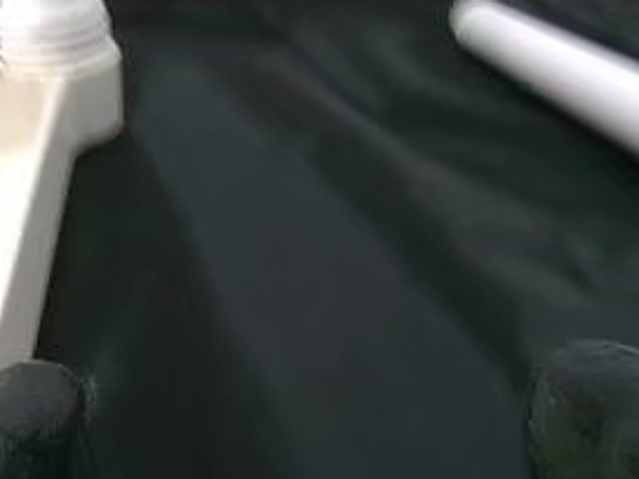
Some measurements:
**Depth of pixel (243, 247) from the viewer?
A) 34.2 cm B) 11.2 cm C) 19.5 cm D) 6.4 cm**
A) 34.2 cm

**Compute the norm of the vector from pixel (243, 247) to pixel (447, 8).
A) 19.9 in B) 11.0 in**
B) 11.0 in

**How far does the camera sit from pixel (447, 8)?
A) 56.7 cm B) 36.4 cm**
A) 56.7 cm

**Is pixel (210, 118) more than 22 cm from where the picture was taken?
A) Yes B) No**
A) Yes

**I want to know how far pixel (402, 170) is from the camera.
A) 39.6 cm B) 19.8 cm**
A) 39.6 cm

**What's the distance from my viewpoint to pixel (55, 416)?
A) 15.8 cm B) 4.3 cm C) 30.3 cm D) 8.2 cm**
D) 8.2 cm

